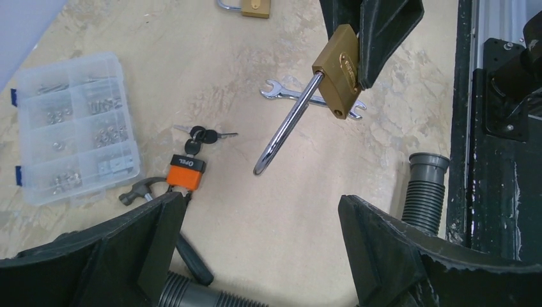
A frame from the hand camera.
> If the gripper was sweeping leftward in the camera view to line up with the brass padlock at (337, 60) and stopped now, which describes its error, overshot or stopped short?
overshot
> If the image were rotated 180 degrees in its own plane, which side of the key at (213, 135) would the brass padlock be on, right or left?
left
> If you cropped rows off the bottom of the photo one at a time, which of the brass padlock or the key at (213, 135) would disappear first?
the key
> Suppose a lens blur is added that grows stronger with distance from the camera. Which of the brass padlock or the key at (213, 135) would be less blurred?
the brass padlock
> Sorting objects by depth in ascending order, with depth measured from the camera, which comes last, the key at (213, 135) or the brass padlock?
the key
